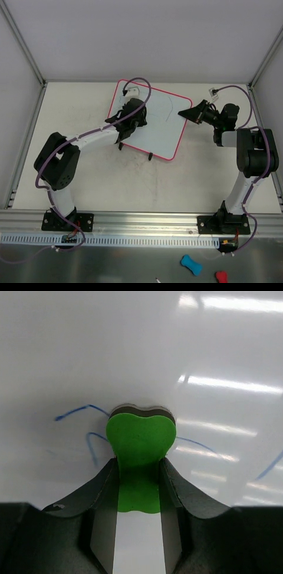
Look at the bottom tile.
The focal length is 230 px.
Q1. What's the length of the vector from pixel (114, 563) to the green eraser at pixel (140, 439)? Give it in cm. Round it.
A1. About 12 cm, straight-line.

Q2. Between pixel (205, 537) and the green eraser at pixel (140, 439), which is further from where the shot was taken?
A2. The green eraser at pixel (140, 439), I'd say.

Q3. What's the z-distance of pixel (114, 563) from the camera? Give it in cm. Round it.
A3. It's 18 cm away.

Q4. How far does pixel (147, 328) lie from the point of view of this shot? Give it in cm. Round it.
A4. About 11 cm.

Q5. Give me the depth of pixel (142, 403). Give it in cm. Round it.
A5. 13 cm, roughly.

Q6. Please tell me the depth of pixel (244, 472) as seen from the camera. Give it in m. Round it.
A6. 0.15 m, roughly.

